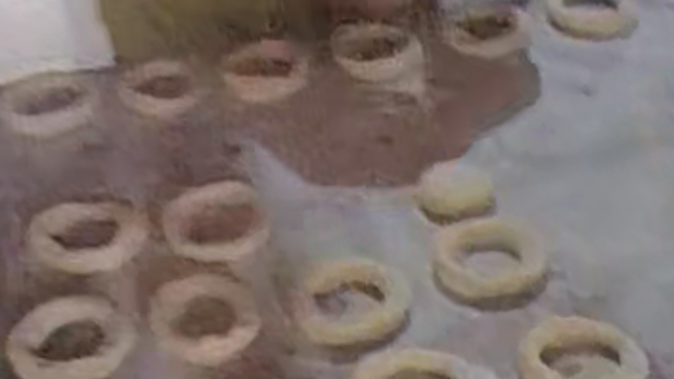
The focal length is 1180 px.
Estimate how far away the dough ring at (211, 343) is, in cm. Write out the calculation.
Endpoints: (148, 319), (260, 319)
Physical size ~ 6.0 cm
Size in pixels = 260 - 148 = 112 px
Distance from the camera = focal length * physical size / size in pixels = 1180 * 6.0 / 112 = 63.2 cm
